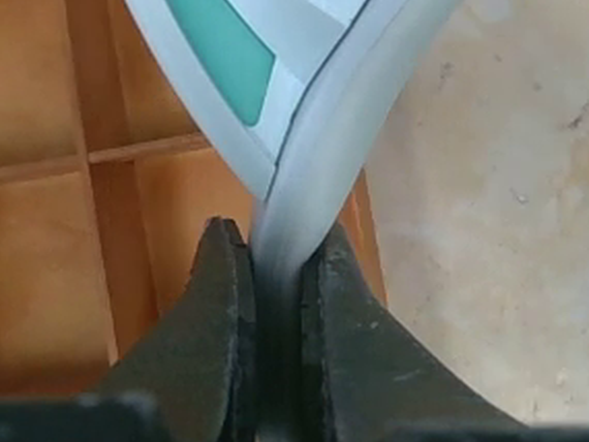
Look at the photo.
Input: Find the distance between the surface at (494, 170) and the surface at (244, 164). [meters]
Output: My estimate is 0.221 meters.
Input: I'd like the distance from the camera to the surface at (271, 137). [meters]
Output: It's 0.118 meters away.
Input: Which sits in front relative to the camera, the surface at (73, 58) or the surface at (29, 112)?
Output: Closer: the surface at (73, 58)
